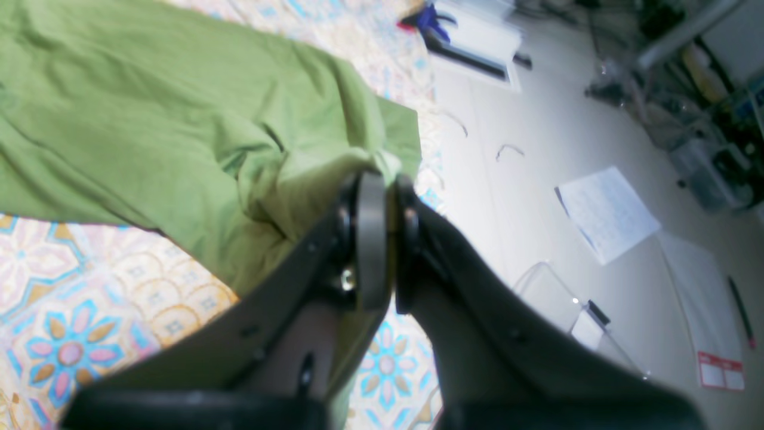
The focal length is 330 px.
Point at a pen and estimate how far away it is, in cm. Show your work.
Pixel: (738, 300)
Opposite edges: (730, 276), (754, 349)
Size in the image = sqrt((754 - 730)^2 + (349 - 276)^2) = 77 px
Real size ≈ 13.2 cm
Depth = focal length * real size / size in the image = 330 * 13.2 / 77 = 56.6 cm
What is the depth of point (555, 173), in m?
0.55
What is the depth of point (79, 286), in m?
0.25
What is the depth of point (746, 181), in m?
0.74
